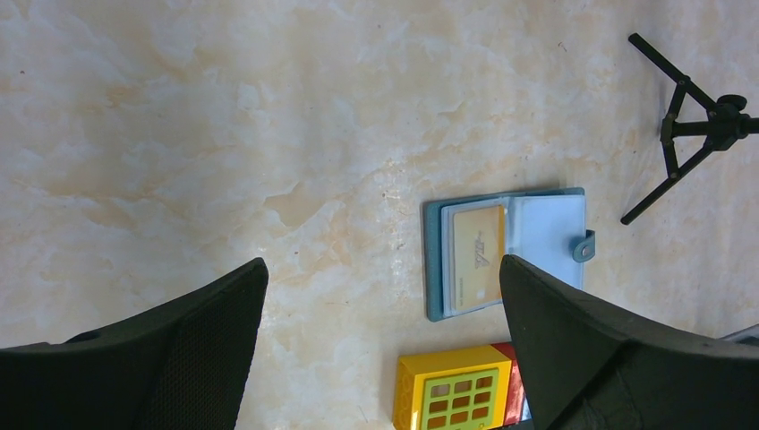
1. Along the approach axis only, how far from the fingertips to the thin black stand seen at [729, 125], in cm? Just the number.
20.6
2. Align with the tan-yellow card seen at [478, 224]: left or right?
right
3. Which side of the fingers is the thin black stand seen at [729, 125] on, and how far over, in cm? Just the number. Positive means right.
31.2
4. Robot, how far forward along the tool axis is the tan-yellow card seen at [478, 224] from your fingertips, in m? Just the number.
0.124
